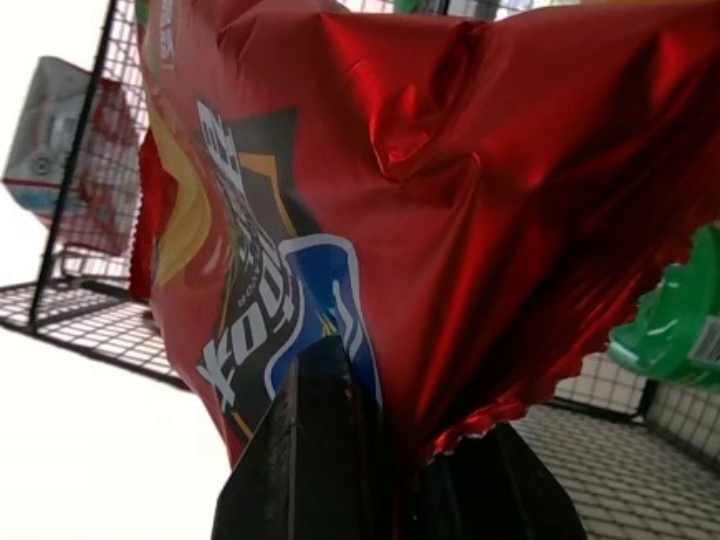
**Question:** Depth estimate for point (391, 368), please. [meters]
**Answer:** 0.072 metres.

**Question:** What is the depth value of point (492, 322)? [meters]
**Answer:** 0.067 metres.

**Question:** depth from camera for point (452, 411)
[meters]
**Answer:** 0.069 metres.

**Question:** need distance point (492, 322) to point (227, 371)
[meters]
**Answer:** 0.084 metres.

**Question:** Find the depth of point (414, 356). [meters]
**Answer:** 0.069 metres.

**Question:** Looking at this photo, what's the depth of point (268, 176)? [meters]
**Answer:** 0.102 metres.

